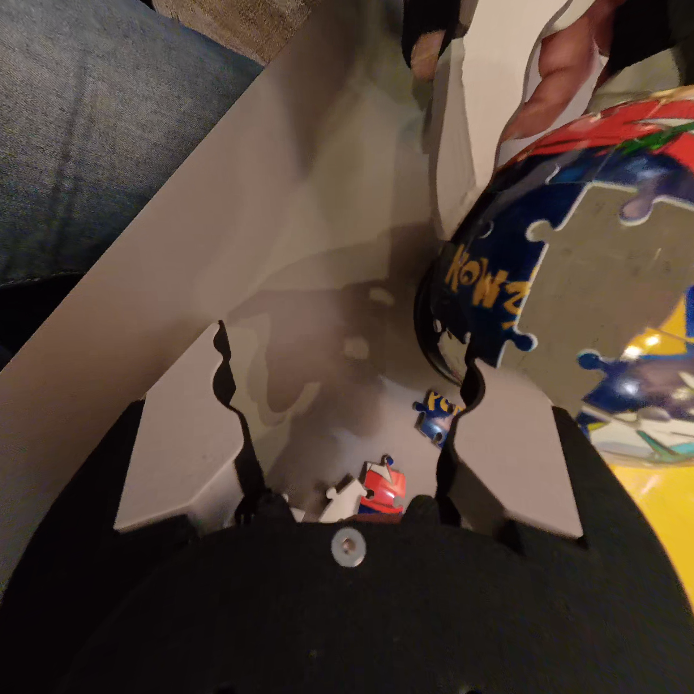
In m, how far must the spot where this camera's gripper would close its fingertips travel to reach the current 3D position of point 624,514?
0.12

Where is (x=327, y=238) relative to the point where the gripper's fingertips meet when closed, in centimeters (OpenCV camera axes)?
(-1.2, -4.8, 1.7)

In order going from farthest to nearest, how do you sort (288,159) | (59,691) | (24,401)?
1. (288,159)
2. (24,401)
3. (59,691)

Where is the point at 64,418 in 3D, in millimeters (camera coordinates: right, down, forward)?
(-130, 33, 134)

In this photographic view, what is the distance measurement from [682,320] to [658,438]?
34mm

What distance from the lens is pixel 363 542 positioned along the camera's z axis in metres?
0.05

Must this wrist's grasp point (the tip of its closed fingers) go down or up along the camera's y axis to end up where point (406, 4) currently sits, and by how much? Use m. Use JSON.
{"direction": "up", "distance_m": 0.114}

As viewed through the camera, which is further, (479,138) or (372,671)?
(479,138)

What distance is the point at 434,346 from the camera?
17.4 centimetres

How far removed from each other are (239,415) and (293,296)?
0.10 metres

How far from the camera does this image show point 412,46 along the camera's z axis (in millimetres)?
110

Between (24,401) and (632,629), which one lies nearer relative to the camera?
(632,629)

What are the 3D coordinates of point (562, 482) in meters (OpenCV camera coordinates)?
(0.048, 0.030, 0.064)

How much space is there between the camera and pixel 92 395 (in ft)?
0.45

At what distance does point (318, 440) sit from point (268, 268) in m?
0.10

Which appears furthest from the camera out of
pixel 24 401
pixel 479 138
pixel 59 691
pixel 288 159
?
pixel 288 159

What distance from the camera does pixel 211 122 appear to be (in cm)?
21.8

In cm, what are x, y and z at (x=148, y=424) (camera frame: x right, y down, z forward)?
(-5.2, 2.0, 7.6)

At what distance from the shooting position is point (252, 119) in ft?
0.53

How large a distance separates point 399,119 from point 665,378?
195 mm

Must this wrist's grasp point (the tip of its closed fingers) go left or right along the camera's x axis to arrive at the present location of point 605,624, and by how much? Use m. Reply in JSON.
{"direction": "right", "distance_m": 0.039}

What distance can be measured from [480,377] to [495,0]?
0.11m

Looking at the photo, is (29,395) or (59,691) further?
(29,395)

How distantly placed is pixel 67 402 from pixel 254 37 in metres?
1.20

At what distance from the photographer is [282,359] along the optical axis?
15.9 cm

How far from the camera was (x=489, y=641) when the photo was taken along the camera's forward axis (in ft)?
0.13

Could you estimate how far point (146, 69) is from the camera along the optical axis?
19.5cm
